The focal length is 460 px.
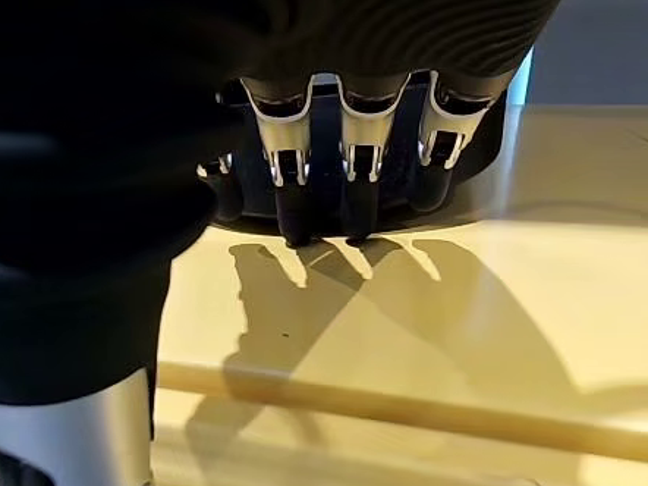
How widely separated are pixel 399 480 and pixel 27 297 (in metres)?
0.068

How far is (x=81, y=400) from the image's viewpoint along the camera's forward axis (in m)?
0.063

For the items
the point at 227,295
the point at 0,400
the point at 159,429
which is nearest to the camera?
the point at 0,400

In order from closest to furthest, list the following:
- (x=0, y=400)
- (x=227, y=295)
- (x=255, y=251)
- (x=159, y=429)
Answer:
(x=0, y=400) → (x=159, y=429) → (x=227, y=295) → (x=255, y=251)

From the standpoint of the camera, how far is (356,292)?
0.453ft

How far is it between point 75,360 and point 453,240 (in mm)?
136

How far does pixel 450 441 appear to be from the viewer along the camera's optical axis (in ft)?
0.281

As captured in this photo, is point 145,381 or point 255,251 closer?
point 145,381

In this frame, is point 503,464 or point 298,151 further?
point 298,151

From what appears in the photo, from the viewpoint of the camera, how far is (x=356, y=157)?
0.150 metres

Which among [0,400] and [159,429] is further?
[159,429]

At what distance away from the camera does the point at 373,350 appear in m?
0.111

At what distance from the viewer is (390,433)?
88mm

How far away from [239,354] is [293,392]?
0.72 inches

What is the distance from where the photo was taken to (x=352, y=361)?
0.107 meters

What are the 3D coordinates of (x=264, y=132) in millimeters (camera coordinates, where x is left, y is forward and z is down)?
(18, 144, -33)

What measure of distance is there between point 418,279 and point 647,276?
7.0 cm

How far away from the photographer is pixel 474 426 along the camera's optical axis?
9.1cm

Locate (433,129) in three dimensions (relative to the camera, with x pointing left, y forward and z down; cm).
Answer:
(-3.2, 13.7, -3.2)

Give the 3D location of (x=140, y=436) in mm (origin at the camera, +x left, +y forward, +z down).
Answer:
(29, 72, 31)

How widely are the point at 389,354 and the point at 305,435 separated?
0.030 m

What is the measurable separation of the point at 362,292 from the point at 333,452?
59 mm

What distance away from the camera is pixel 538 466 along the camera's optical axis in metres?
0.080
